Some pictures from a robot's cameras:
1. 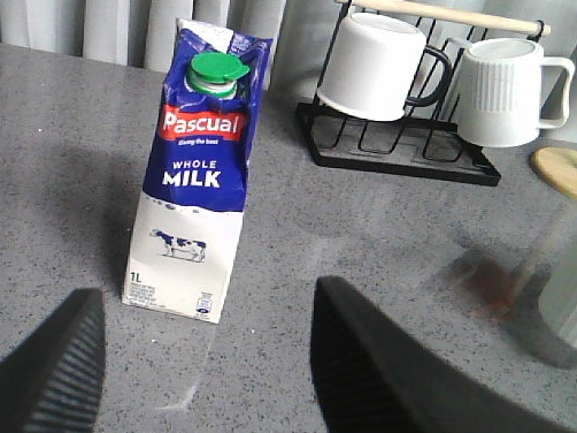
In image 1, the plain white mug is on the right.
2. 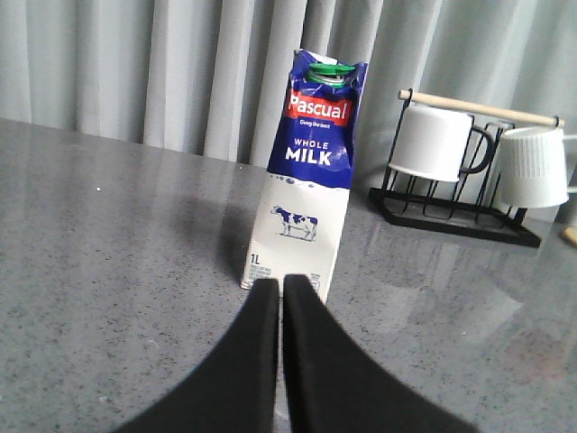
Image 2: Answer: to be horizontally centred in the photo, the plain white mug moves left.
